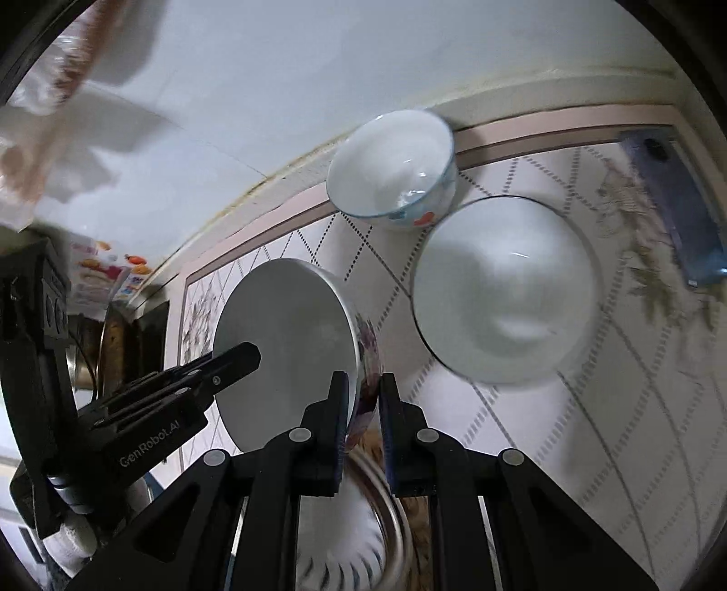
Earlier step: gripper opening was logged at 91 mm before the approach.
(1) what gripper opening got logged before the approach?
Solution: 91 mm
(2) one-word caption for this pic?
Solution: Bowls
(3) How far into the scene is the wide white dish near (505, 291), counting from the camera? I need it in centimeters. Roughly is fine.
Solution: About 19cm
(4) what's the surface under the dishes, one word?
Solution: tablecloth
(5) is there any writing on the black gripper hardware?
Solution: yes, white lettering
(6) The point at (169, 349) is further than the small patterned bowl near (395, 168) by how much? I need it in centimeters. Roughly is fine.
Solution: About 26cm
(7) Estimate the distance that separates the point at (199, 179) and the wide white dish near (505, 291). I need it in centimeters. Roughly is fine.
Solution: About 37cm
